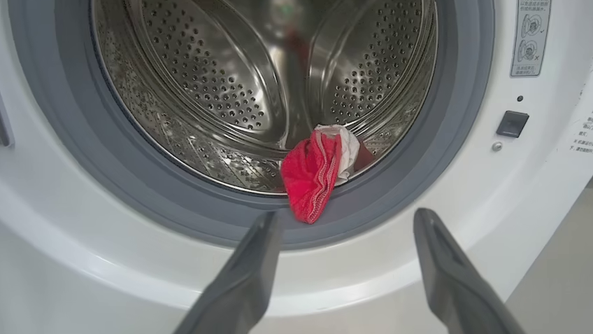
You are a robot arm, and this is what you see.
Could you work out the distance between the red garment near (311,174) and the spot at (561,45)? Reply in plain English.
Answer: Looks like 9.9 inches.
How far away from the viewer does the red garment near (311,174) sit? Reply in plain English.
Answer: Roughly 14.6 inches.
whether the spot at (386,22) is farther from the viewer than the spot at (496,164)
Answer: yes
what's the real distance the spot at (496,164) to the spot at (386,22)
Reply in plain English.
Answer: Roughly 13.2 inches in a straight line.
Estimate how far from the lens the spot at (561,45) is. Reply in plain English.
Answer: The camera is 8.7 inches from the spot at (561,45).
Please report the distance between the lens and the spot at (37,194). Reply in plain English.
Answer: It's 11.7 inches away.
Which of these is closer to the viewer: the spot at (544,329) or the spot at (104,272)? Reply in plain English.
Answer: Going with the spot at (104,272).
i need the depth for the spot at (336,26)
Reply in plain English.
Answer: About 21.7 inches.
